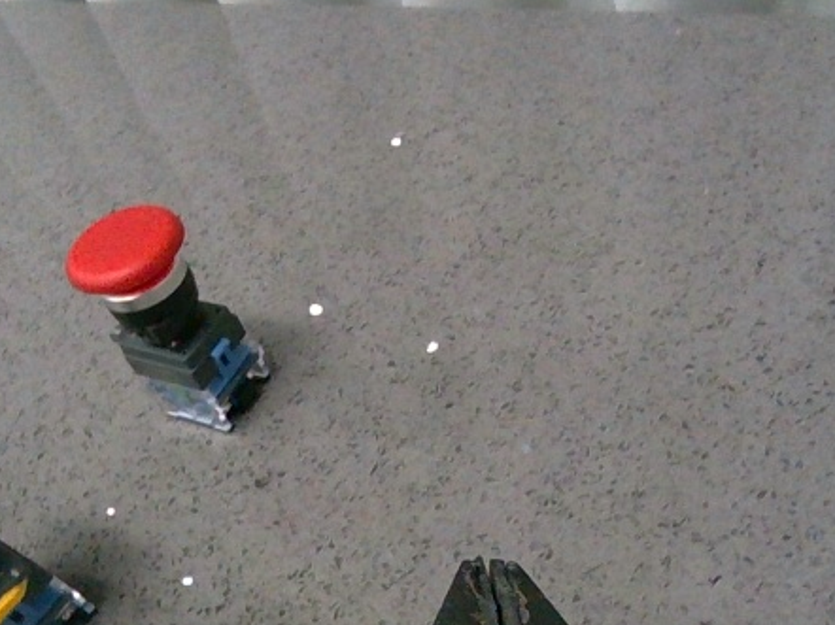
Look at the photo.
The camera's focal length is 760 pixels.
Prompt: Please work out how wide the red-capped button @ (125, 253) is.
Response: 3.6 cm

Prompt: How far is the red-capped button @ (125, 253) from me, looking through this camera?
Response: 22.2 cm

